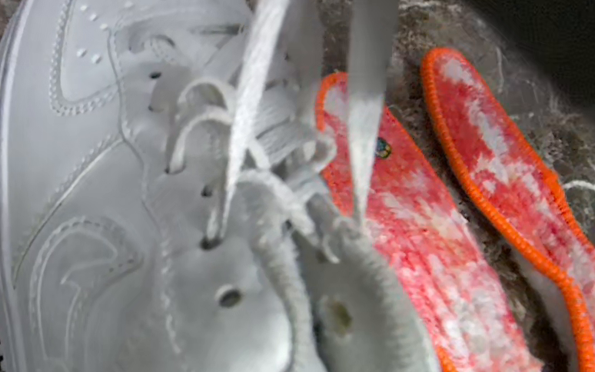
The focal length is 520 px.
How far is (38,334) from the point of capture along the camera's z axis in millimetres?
117

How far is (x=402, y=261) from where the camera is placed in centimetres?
27.0

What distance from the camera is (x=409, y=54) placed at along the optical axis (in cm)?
38.0

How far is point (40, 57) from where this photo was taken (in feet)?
0.51

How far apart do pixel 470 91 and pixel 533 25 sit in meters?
0.32

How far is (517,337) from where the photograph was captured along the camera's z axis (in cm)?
27.9

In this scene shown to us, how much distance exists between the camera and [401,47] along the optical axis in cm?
37.7

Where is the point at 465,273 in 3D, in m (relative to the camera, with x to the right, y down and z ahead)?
(0.072, 0.040, 0.281)

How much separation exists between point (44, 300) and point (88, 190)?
1.15 inches

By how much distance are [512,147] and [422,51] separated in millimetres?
78

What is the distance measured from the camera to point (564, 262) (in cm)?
34.7

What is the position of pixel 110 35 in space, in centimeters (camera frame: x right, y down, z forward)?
(-5.9, -4.6, 16.1)

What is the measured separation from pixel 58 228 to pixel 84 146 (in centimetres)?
2.5

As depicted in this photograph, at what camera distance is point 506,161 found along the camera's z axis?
0.38 metres

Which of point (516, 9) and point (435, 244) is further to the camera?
point (435, 244)
